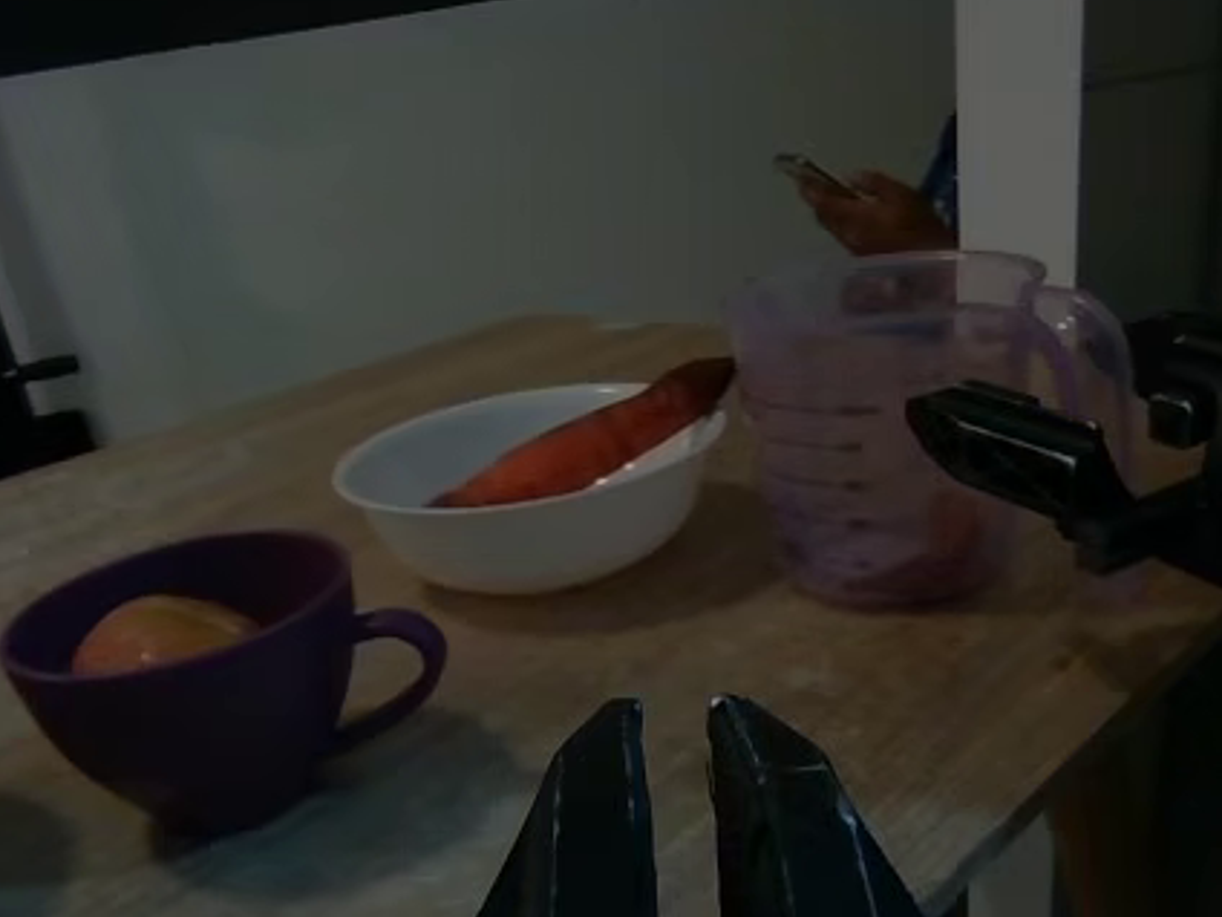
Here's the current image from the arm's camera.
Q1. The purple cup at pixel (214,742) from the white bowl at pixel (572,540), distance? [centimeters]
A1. around 16.1 cm

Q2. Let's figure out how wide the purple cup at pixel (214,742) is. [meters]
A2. around 0.093 m

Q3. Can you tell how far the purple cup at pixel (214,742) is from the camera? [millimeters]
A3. around 306 mm

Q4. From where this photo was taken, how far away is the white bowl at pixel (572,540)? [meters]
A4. around 0.423 m

